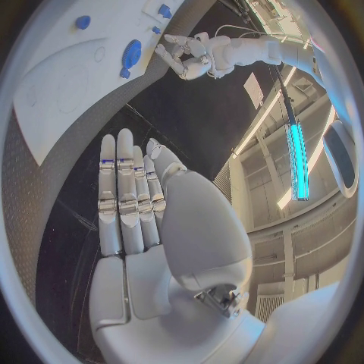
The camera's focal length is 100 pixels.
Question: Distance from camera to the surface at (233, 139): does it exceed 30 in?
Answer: Yes.

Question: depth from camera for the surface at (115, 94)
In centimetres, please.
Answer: 20.8 cm.

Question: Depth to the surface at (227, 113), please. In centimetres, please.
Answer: 90.6 cm.

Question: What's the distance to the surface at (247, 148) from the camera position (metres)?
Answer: 2.677 m.

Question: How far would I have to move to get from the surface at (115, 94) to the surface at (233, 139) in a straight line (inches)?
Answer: 46.4 in.

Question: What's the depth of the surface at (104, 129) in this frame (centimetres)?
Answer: 69.0 cm.

